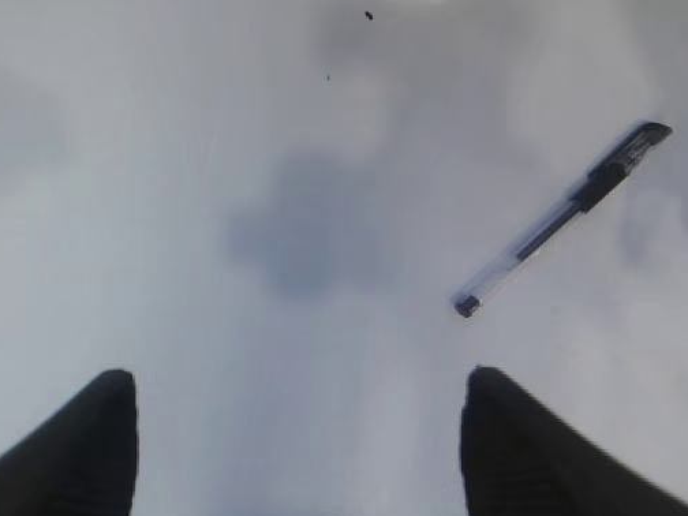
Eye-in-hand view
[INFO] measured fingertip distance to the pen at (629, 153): 11 inches
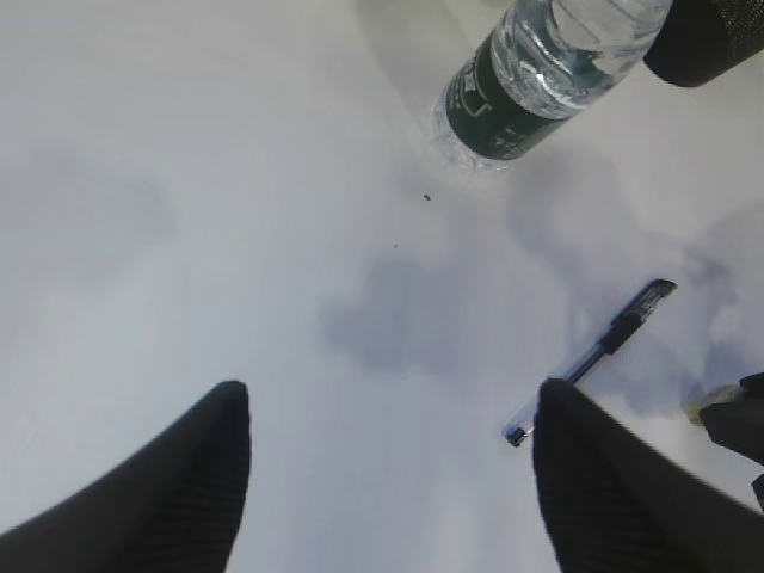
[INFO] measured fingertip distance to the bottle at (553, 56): 7 inches
